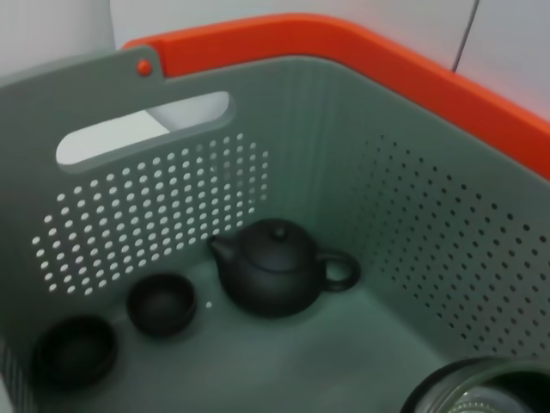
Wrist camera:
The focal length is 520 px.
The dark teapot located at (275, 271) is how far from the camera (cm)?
About 39.5 cm
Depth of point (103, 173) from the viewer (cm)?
About 30.5 cm
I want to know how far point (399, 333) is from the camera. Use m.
About 0.406 m
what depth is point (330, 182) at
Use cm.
About 42.9 cm
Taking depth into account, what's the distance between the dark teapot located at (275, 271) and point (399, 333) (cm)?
About 10.8 cm
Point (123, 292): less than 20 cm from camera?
No
